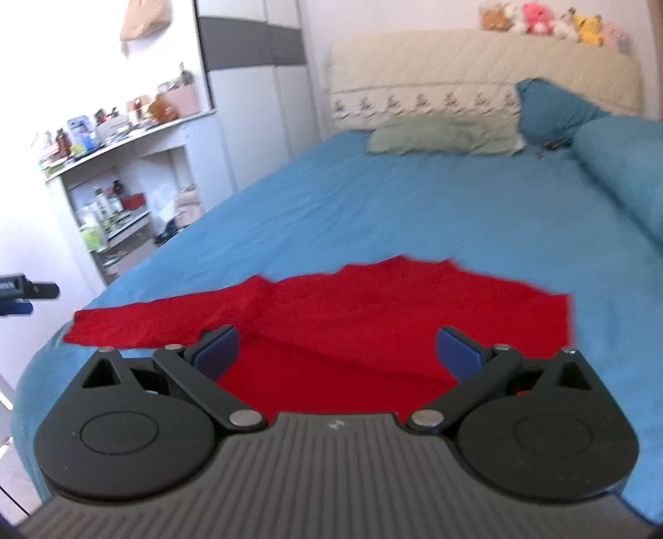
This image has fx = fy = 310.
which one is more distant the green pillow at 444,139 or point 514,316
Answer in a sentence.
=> Measured from the camera, the farther of the green pillow at 444,139 and point 514,316 is the green pillow at 444,139.
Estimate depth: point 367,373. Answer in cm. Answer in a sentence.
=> The depth of point 367,373 is 35.6 cm.
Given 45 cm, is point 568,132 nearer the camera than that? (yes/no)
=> No.
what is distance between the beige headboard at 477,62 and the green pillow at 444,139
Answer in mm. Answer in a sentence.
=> The actual distance between the beige headboard at 477,62 and the green pillow at 444,139 is close to 560 mm.
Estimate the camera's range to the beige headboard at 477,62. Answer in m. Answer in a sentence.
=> The range from the camera to the beige headboard at 477,62 is 1.169 m.
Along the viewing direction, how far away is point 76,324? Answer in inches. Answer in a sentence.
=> Along the camera's viewing axis, point 76,324 is 18.1 in out.
